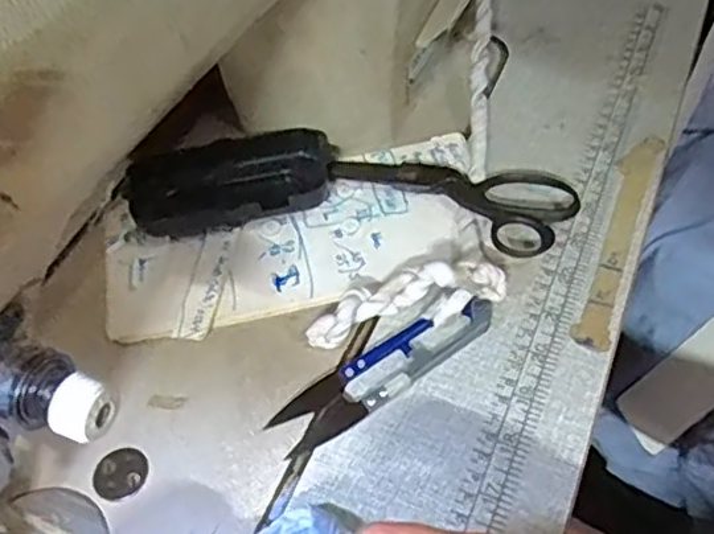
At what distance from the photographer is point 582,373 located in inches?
14.05

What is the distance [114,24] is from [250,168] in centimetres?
22.0

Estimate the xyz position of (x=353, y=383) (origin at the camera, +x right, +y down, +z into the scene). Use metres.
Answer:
(-0.002, 0.055, 0.359)

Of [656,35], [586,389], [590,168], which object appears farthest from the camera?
[656,35]

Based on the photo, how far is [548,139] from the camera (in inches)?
18.01

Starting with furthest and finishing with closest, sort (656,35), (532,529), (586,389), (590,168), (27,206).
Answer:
(656,35) → (590,168) → (586,389) → (532,529) → (27,206)

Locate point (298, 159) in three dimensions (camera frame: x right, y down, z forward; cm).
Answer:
(-3.4, -6.2, 43.8)

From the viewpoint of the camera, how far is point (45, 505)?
0.335 m

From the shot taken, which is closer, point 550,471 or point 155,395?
point 550,471

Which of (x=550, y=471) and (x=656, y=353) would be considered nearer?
(x=550, y=471)

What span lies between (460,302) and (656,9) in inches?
11.73

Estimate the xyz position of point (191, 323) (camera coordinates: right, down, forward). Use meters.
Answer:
(-0.084, 0.029, 0.386)

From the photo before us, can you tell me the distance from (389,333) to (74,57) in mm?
212

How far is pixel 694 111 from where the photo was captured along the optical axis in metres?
0.563

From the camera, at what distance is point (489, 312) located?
374 millimetres

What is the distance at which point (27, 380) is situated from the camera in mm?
225

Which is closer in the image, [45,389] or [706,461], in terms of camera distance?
[45,389]

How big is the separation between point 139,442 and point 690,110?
0.455m

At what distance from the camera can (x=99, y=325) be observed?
0.388m

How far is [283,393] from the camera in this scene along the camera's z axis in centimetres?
36.3

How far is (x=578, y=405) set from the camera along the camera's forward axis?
34.6 centimetres

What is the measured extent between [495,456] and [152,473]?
0.153 metres

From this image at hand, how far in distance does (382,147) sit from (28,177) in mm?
272
